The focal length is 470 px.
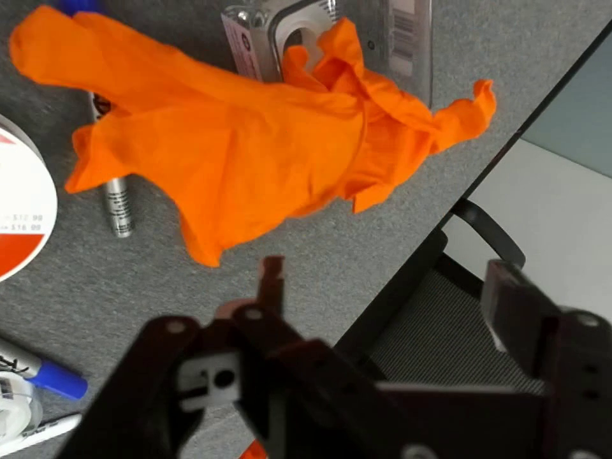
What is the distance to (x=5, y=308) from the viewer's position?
0.29 meters

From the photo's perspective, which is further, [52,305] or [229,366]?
[52,305]

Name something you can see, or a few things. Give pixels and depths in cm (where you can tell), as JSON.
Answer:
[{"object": "clear container", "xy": [414, 69]}, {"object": "orange wipe", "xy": [254, 146], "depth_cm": 24.4}, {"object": "silver marker", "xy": [118, 203], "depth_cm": 28.8}]

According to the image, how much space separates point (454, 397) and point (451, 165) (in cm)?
44.4

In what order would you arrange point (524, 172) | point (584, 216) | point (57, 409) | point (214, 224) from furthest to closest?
point (524, 172), point (584, 216), point (57, 409), point (214, 224)

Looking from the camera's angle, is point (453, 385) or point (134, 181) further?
point (453, 385)

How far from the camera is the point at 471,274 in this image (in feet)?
3.73

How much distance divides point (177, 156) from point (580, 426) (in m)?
0.20

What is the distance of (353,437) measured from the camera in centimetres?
7.3

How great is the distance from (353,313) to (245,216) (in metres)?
0.32

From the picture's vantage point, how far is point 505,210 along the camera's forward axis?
6.142 ft

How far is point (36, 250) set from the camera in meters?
0.26

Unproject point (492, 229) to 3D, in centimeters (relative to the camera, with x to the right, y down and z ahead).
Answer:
(39.1, 0.1, 98.2)

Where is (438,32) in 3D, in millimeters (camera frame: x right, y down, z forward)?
(109, -162, 385)

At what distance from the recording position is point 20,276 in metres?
0.29

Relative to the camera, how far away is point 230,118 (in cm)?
23.4

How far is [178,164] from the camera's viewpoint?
23.2cm

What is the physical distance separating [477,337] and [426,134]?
0.90 meters
